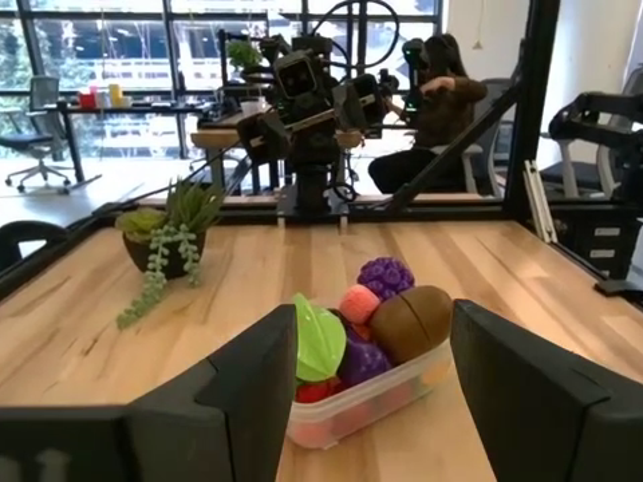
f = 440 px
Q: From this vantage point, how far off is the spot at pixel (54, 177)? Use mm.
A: It's roughly 4349mm from the lens.
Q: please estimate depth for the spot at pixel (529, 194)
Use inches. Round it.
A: The depth is 28in.
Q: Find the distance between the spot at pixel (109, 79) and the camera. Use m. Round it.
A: About 4.30m.
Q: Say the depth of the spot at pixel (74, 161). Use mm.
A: It's 4113mm away.
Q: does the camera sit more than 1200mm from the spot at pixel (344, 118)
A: No.
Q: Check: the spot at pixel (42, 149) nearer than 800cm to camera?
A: Yes.
